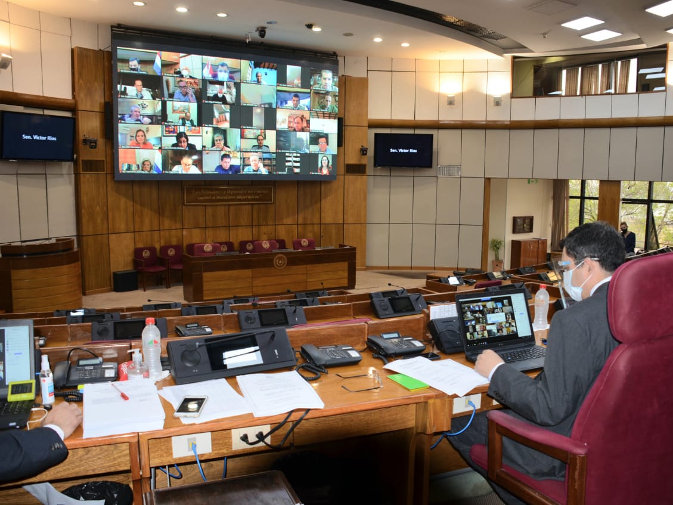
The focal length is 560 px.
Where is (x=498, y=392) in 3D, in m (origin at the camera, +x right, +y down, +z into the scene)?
(0.65, 0.56, 2.24)

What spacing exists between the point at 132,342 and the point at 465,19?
23.7 feet

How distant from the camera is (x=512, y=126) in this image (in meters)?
11.0

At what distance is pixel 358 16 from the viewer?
8.26m

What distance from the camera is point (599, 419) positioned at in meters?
1.79

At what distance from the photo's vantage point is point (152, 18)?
8480 mm

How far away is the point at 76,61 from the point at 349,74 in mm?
4896

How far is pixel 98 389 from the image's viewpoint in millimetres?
2407

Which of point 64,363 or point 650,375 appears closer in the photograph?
point 650,375

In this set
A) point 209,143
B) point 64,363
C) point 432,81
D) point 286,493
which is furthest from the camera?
point 432,81

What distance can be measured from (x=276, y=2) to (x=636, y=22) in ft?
16.8

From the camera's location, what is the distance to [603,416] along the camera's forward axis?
1.79 meters

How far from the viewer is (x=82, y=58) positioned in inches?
341

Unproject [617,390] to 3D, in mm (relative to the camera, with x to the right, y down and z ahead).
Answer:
(885, 436, 1755)

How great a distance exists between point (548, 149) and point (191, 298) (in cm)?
730

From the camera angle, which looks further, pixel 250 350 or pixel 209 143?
pixel 209 143

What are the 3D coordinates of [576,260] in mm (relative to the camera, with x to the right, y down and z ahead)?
(971, 31, 2254)

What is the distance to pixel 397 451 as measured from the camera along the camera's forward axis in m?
2.85

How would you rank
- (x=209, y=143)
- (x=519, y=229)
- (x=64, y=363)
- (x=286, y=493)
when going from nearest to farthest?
(x=286, y=493), (x=64, y=363), (x=209, y=143), (x=519, y=229)

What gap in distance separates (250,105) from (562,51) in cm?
580

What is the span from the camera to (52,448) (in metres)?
1.86

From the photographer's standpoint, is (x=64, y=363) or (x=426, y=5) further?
(x=426, y=5)

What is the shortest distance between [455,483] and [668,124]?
29.6 feet
